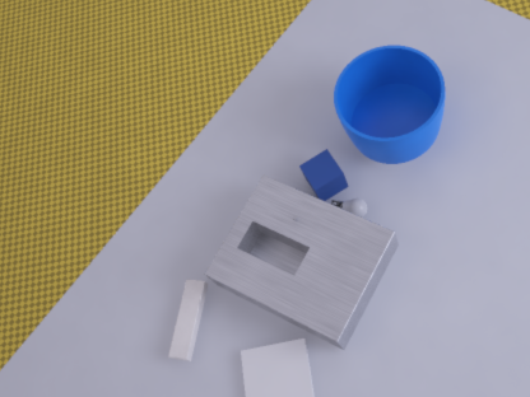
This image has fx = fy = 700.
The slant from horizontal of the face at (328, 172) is 1 deg.
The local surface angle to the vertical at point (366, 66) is 4 deg.
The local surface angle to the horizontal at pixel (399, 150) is 85 deg.
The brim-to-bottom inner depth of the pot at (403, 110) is 0.054 metres.
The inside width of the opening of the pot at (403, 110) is 0.096 metres.
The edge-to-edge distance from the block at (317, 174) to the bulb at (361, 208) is 0.008 metres.
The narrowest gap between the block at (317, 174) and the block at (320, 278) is 0.007 metres.
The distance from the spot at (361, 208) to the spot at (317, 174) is 0.051 metres.
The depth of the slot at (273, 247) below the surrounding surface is 0.032 metres.
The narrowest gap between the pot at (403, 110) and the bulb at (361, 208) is 0.044 metres.
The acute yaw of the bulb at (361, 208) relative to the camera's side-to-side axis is 13 deg.
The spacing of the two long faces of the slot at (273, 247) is 0.029 metres.
